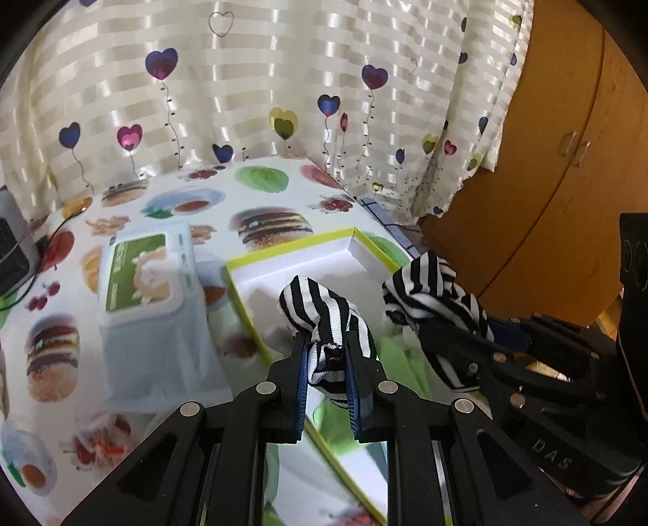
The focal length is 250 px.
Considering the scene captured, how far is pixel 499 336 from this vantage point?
115mm

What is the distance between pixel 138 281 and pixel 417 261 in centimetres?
17.8

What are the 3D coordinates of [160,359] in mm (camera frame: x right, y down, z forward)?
(-98, 51, 121)

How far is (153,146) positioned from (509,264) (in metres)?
1.058

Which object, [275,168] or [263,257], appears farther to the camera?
[275,168]

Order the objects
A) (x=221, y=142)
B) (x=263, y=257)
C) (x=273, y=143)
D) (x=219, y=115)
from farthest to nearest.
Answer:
(x=273, y=143), (x=221, y=142), (x=219, y=115), (x=263, y=257)

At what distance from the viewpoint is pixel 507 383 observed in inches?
2.97

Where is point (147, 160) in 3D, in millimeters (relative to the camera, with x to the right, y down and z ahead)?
(-322, -209, 338)

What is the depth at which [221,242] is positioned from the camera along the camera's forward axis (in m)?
0.271

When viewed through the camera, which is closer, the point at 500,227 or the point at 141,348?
the point at 141,348

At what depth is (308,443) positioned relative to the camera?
15.1cm

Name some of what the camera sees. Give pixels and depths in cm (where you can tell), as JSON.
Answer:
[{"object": "wooden cabinet", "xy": [547, 162]}, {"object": "food-print tablecloth", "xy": [259, 178], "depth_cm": 38.5}, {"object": "striped cloth", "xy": [320, 316], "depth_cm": 11.9}]

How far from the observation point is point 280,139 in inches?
19.02

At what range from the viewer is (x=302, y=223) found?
12.64 inches

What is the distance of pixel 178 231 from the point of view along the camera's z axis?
7.41 inches

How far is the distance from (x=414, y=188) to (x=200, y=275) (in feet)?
2.433

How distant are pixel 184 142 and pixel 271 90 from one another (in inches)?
7.79

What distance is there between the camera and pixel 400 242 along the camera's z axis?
0.627 m
